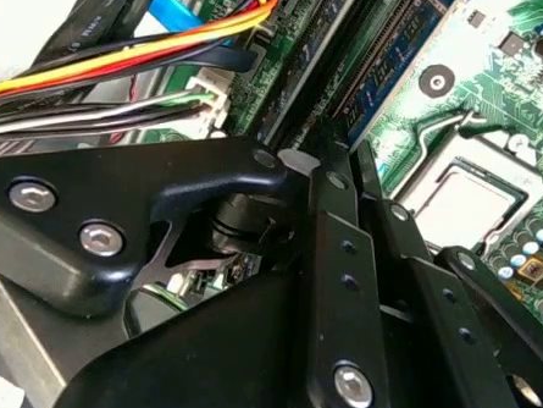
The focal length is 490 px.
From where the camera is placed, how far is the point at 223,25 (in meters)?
0.117

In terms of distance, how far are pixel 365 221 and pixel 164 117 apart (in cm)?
6.2

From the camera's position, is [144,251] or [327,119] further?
[327,119]

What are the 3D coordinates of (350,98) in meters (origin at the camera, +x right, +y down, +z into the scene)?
(0.027, -0.035, 0.160)

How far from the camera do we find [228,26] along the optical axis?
0.118 meters

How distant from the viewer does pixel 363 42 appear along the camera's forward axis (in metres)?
0.151

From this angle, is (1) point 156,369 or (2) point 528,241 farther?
(2) point 528,241

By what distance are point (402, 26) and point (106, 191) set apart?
103 mm

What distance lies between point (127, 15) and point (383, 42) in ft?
0.256

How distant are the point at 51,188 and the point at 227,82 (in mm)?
78

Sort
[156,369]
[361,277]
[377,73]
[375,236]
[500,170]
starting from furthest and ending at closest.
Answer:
1. [500,170]
2. [377,73]
3. [375,236]
4. [361,277]
5. [156,369]

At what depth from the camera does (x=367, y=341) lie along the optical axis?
0.246 ft

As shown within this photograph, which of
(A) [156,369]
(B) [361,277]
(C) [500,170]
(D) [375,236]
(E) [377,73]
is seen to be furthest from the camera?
(C) [500,170]

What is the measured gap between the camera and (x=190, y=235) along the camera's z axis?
11.5cm

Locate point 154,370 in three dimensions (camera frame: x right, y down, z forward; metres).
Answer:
(-0.015, 0.021, 0.064)

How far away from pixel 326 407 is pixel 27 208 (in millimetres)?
52

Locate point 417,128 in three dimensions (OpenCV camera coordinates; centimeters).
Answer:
(5.2, -2.7, 17.0)

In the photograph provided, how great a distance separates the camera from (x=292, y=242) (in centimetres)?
10.9

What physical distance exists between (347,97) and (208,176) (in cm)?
7.6

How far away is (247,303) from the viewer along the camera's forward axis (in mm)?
81

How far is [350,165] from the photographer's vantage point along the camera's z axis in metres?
0.151

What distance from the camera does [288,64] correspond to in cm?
15.5
